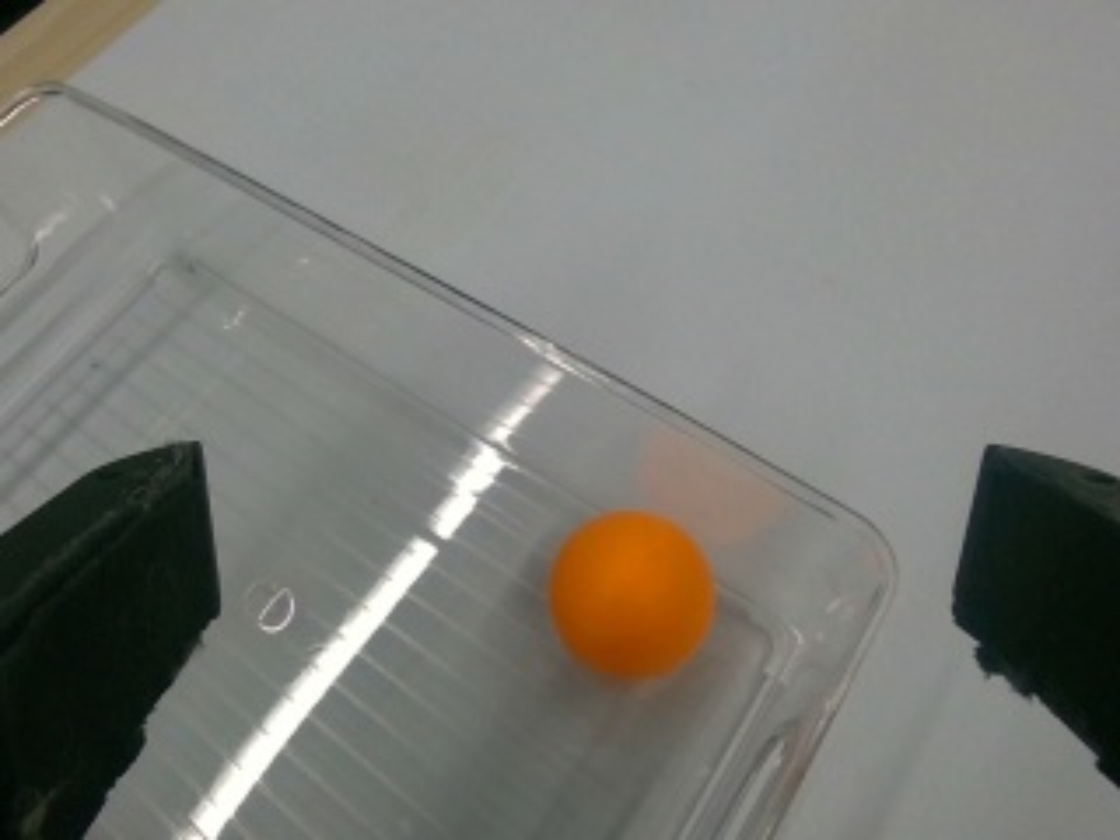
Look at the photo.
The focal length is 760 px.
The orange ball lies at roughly 0.18 m from the camera.
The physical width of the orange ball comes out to 0.04 m.
